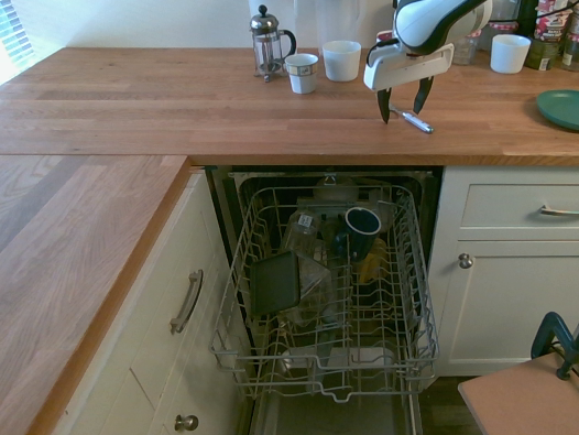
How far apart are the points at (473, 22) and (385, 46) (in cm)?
17.7
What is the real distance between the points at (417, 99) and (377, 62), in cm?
18.4
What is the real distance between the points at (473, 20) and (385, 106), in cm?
26.5
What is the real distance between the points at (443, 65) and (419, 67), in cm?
6.1
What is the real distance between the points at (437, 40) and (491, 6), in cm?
13.5
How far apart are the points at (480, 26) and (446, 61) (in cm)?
17.2
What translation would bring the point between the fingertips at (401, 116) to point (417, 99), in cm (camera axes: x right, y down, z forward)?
3.6, -3.5, -0.8
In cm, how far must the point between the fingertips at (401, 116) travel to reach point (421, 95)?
6.3
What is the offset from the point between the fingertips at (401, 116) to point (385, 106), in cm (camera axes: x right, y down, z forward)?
-4.0, -0.9, -6.0
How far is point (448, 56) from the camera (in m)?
0.90
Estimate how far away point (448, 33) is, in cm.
67.7
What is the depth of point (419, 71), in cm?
89.4
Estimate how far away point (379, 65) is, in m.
0.83
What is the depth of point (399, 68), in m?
0.86
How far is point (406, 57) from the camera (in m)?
0.85
